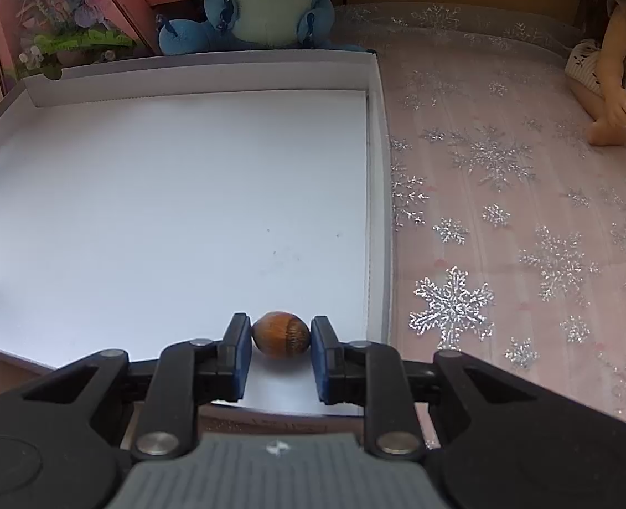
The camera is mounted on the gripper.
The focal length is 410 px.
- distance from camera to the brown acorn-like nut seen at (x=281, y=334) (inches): 6
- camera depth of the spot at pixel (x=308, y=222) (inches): 8
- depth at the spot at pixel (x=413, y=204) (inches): 9
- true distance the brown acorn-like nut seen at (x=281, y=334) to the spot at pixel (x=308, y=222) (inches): 3
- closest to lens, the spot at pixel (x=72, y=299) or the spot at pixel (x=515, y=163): spot at pixel (x=72, y=299)
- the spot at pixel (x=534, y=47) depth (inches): 12
